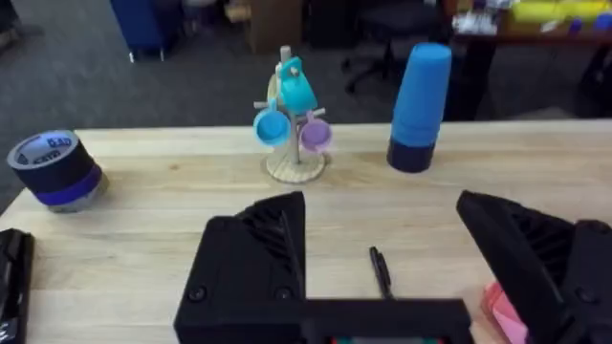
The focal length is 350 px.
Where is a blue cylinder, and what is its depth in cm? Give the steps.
Pixel: (422, 96)
Edges: (409, 171), (429, 43)
Span in pixels = sqrt((429 - 409)**2 + (171 - 43)**2) = 130 px
Real span ~ 20.0 cm
Distance = focal length * real span / span in pixels = 350 * 20.0 / 130 = 53.8 cm
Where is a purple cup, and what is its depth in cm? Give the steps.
Pixel: (316, 133)
Edges: (309, 150), (322, 120)
Span in pixels = sqrt((322 - 309)**2 + (150 - 120)**2) = 33 px
Real span ~ 5.3 cm
Distance = focal length * real span / span in pixels = 350 * 5.3 / 33 = 56.2 cm
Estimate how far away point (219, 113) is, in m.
2.445
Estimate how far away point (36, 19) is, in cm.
418.1
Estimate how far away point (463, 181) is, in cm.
56.9
